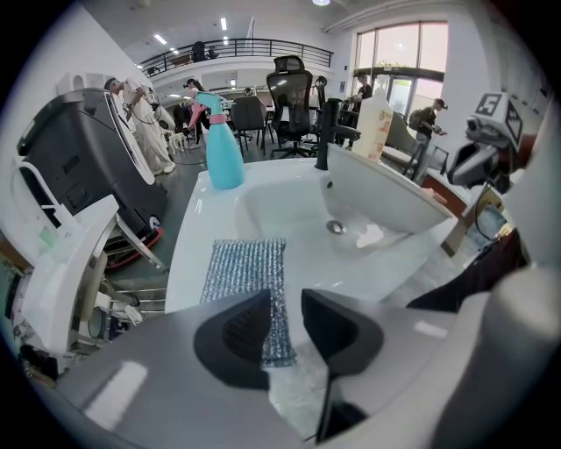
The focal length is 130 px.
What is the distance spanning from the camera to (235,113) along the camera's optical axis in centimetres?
130.8

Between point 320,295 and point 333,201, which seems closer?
point 320,295

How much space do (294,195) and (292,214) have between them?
2.11 inches

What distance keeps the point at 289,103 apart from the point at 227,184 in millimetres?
1441

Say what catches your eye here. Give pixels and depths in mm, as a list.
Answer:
- scrubber [245,275]: 137 mm

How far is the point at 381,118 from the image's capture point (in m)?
0.271

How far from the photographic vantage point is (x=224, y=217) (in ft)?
0.724

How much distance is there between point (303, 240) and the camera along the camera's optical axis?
0.353 metres

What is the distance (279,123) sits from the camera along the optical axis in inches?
49.91

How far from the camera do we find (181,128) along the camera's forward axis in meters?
2.467

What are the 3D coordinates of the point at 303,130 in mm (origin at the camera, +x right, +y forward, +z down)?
(214, 1271, -1045)

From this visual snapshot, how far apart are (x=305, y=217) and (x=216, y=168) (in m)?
0.265

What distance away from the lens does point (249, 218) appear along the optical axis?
292mm

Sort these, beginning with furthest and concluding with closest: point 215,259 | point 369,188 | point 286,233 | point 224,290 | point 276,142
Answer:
point 276,142, point 286,233, point 369,188, point 215,259, point 224,290

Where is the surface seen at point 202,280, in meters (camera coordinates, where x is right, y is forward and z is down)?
(-0.101, 0.141, 0.069)

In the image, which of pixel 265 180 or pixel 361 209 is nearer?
pixel 361 209

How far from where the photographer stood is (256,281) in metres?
0.134

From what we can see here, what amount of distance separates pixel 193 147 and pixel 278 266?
3667 mm
